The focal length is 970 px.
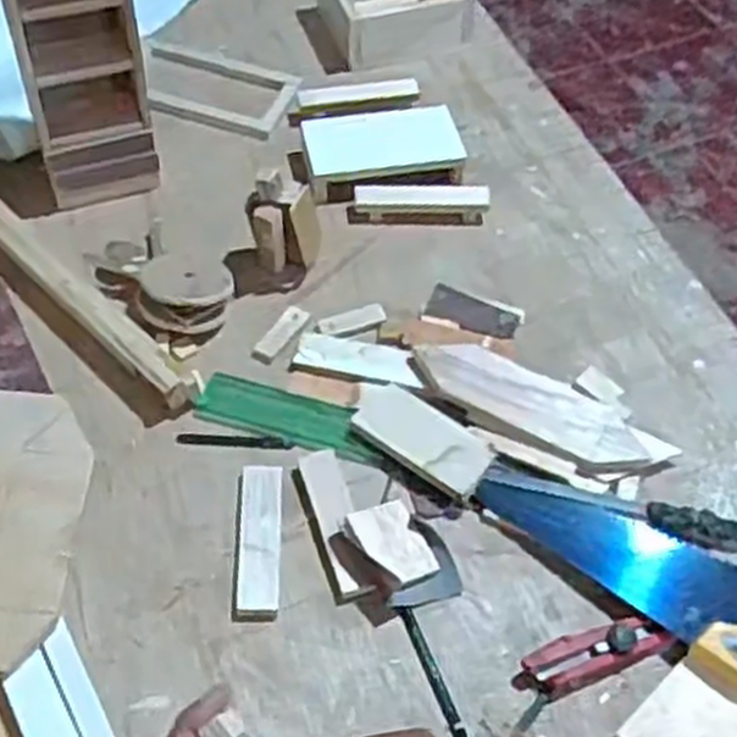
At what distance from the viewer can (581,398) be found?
87.8 cm

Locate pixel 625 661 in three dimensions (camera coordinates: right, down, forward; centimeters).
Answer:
(19.5, 22.3, 73.5)

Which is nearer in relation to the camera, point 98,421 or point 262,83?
point 98,421

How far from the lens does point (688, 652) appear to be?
2.421ft

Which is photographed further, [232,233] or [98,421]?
[232,233]

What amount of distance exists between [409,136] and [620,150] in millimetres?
1182

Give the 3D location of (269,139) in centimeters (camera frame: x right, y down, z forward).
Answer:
(-11.4, -26.1, 111.9)

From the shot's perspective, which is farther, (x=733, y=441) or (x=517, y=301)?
(x=517, y=301)

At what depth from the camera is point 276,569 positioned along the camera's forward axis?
0.780 meters

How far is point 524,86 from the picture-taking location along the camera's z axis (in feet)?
3.957

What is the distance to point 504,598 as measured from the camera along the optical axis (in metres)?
0.777

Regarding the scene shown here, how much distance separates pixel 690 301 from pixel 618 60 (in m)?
1.461

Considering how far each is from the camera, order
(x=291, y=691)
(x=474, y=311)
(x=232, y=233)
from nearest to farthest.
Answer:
(x=291, y=691) < (x=474, y=311) < (x=232, y=233)

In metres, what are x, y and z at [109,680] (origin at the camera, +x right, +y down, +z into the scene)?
(-0.194, 0.233, 0.714)

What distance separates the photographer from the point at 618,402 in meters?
0.892

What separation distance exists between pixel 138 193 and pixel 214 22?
0.332m

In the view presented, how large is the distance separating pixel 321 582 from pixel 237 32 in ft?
2.490

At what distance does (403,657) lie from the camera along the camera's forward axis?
743mm

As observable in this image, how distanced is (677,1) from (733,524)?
2.138 metres

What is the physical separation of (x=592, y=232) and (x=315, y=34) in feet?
1.513

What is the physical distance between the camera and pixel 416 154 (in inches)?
41.76

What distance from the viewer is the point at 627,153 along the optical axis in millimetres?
2111

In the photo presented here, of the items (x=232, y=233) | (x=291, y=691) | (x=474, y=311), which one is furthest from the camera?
(x=232, y=233)
